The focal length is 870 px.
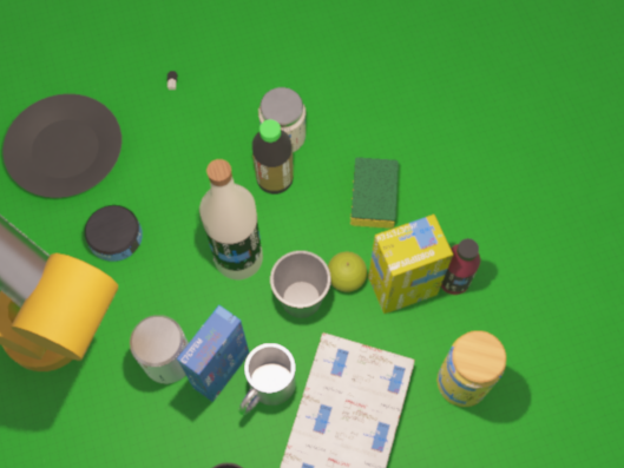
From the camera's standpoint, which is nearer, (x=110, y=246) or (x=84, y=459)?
(x=84, y=459)

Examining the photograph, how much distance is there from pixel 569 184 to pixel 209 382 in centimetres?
66.9

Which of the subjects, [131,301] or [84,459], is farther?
[131,301]

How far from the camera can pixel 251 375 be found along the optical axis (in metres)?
1.28

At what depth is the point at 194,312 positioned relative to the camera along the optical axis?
1337 millimetres

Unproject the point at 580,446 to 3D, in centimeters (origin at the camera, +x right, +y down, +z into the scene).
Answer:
(39.1, 30.9, 125.5)

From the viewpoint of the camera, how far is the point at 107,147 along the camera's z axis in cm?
143.6

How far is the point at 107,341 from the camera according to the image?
1.32 m

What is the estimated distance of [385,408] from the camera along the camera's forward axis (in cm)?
124.9

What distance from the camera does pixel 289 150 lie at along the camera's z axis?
1.32 meters

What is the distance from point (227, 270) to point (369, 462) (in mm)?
356

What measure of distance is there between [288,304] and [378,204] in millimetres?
238

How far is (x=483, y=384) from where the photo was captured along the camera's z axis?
3.790 ft

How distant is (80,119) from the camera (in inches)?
57.62

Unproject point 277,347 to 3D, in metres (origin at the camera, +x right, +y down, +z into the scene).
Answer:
(-0.048, 0.159, 1.223)

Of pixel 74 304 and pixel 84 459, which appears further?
pixel 84 459

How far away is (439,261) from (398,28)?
530 millimetres

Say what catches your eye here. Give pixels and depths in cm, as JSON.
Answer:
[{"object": "jar", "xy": [286, 113], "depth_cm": 135.9}, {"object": "can", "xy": [113, 232], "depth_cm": 135.1}]
